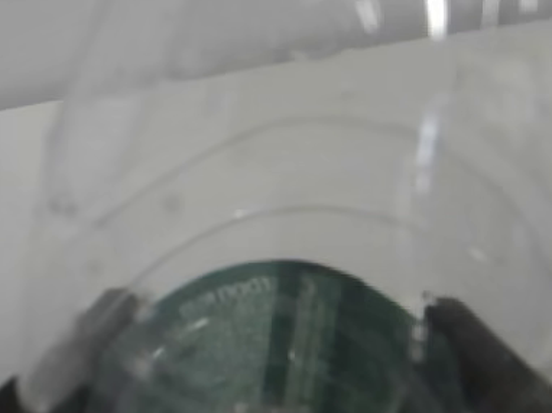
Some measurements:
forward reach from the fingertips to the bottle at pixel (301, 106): 22.0 cm
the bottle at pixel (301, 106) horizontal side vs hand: right
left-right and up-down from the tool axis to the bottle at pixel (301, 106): right: 1.0 cm; down: 3.4 cm
